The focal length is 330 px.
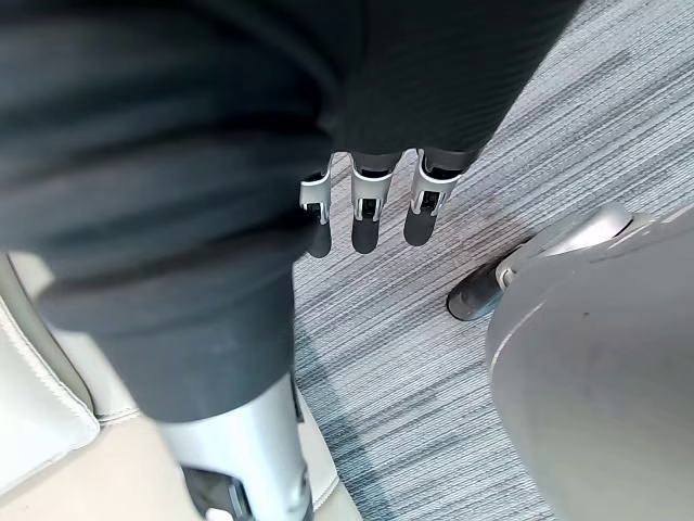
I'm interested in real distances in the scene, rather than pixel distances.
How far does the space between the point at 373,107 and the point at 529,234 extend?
0.518m

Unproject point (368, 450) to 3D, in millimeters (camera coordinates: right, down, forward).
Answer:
(52, 313, 583)

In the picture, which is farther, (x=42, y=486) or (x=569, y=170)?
(x=569, y=170)

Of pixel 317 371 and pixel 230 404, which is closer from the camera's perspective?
pixel 230 404

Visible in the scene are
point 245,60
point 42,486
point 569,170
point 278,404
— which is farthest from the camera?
point 569,170

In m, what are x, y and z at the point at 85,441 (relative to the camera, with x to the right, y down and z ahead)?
(-0.218, 0.143, 0.281)

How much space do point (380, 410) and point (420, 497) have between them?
15.7cm

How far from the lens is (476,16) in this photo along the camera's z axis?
0.057 metres

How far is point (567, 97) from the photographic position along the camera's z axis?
0.503 meters

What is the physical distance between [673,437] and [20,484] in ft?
1.368

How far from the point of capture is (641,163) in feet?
1.554

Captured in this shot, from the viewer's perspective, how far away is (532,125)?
1.688 feet

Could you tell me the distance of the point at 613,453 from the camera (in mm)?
137

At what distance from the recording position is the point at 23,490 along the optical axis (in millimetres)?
262

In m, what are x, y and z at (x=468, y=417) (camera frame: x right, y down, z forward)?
(0.214, 0.235, 0.542)

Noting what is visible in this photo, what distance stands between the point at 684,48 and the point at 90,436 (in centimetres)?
88.2

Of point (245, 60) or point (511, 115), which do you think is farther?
point (511, 115)

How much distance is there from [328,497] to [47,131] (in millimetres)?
545

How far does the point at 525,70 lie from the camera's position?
74mm

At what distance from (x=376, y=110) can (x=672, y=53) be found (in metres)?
0.681

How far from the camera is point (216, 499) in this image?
0.070m

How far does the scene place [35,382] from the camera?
26.1cm

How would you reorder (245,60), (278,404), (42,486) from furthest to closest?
(42,486)
(278,404)
(245,60)
